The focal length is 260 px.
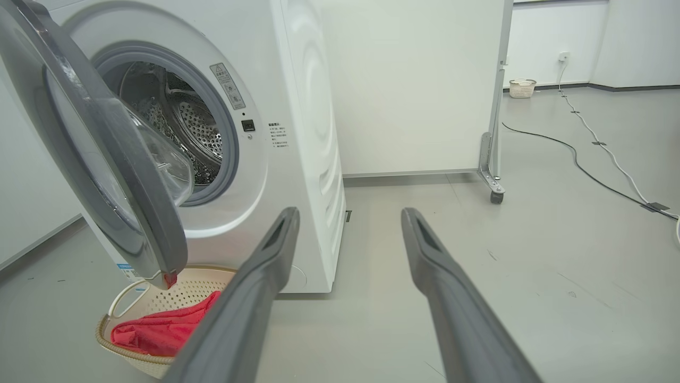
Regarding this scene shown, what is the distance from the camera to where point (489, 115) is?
968 mm

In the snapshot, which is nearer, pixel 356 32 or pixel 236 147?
pixel 236 147

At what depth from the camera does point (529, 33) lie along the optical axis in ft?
8.602

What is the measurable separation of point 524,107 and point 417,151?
1774 millimetres

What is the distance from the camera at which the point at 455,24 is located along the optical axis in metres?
0.809

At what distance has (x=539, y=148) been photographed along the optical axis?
1.383 metres

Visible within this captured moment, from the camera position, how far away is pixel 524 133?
5.280 ft

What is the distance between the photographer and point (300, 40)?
1.723ft

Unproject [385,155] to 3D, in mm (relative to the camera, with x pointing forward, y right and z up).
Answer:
(1122, 201, 248)

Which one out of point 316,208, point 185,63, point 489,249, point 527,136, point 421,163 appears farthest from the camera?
point 527,136

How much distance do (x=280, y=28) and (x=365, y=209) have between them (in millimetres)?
767

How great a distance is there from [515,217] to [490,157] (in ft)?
0.950

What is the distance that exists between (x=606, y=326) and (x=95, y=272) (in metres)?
1.551

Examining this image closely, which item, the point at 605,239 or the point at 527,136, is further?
the point at 527,136

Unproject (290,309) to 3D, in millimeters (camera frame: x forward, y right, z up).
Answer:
(702, -131, -260)

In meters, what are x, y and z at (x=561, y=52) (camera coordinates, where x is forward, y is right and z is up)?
(2.618, 2.365, 1.700)

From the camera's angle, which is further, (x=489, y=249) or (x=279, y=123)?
(x=489, y=249)

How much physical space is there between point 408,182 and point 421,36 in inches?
23.78

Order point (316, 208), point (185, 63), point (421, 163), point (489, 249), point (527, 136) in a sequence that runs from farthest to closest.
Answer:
1. point (527, 136)
2. point (421, 163)
3. point (489, 249)
4. point (316, 208)
5. point (185, 63)

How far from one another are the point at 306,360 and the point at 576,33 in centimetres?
381.0

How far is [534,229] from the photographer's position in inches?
32.82

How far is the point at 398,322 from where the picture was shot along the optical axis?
62.2cm

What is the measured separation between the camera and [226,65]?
45.0cm
